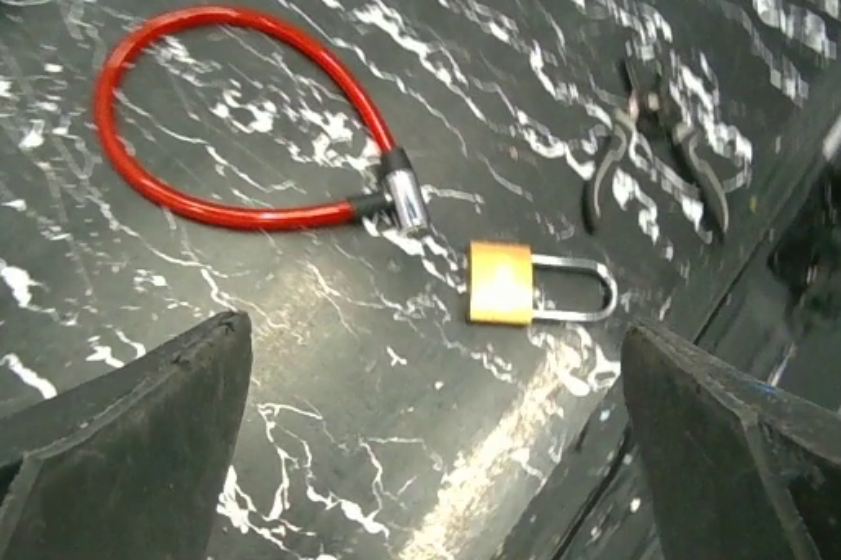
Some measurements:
What is the fingertip distance to the brass padlock at <502, 262>?
A: 35cm
B: 147cm
C: 72cm
Answer:
A
